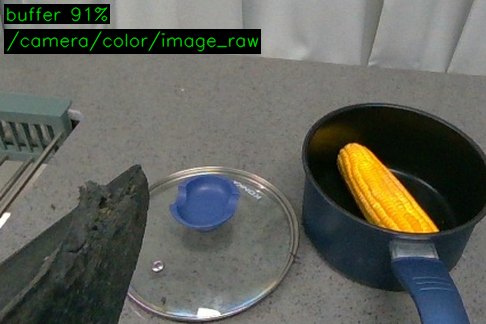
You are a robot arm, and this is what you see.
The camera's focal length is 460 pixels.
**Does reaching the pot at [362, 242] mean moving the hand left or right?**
Right.

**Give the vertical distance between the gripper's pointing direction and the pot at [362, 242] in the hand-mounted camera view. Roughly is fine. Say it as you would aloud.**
Two hundred ten millimetres down.

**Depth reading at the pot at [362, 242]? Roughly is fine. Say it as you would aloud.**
Three hundred fifty-nine millimetres.

